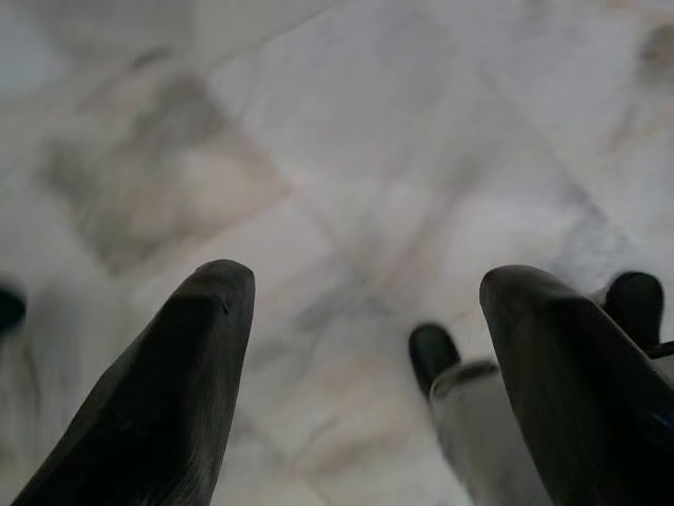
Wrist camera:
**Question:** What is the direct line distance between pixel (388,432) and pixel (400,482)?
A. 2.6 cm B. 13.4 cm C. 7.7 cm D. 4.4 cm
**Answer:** C.

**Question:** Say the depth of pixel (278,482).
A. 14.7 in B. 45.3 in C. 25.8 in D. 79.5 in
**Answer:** C.

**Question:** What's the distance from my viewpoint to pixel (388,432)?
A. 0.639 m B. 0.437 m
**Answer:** A.

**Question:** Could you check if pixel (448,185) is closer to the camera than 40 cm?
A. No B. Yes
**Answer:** A.

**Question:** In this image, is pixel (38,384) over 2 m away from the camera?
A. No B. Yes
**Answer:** A.

